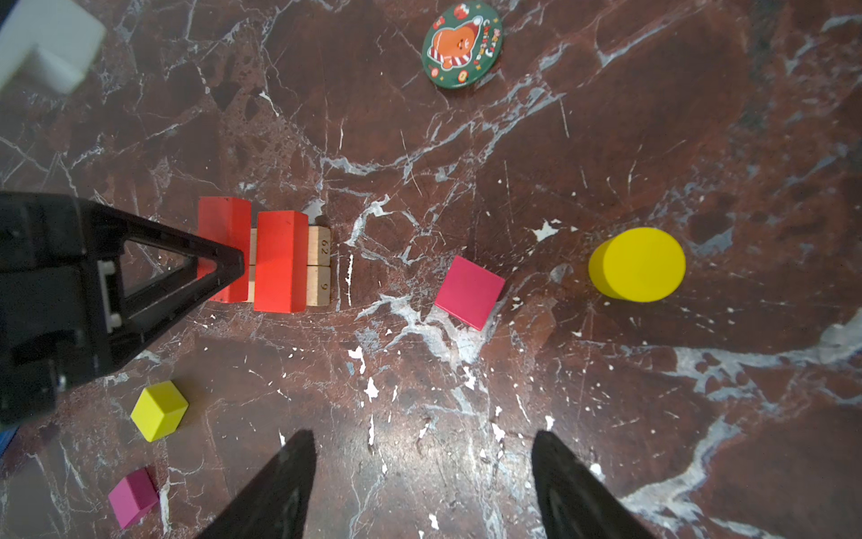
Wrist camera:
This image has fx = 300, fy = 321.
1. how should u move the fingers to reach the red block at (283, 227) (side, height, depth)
Left by 3.3 inches, up by 1.0 inches, forward by 4.8 inches.
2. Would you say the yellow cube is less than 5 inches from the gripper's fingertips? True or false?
False.
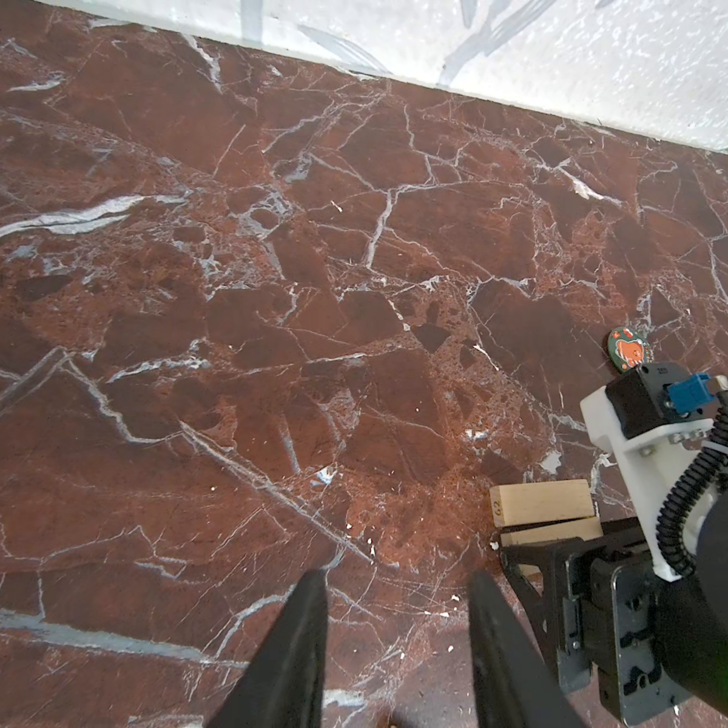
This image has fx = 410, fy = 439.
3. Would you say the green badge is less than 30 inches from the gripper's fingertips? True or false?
True.
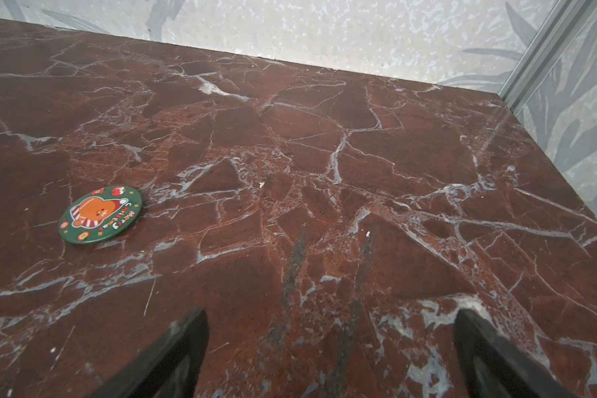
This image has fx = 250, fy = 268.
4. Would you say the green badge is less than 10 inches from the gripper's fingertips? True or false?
True.
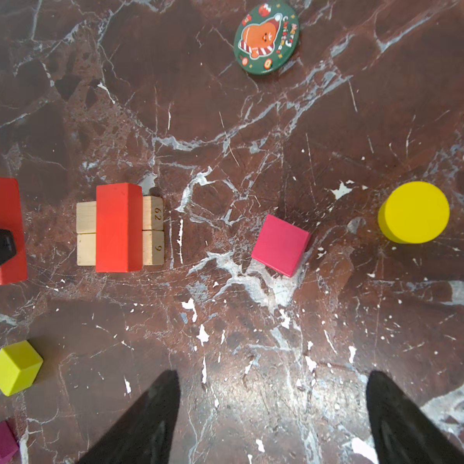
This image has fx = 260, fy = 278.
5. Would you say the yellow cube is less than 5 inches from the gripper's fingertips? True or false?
False.
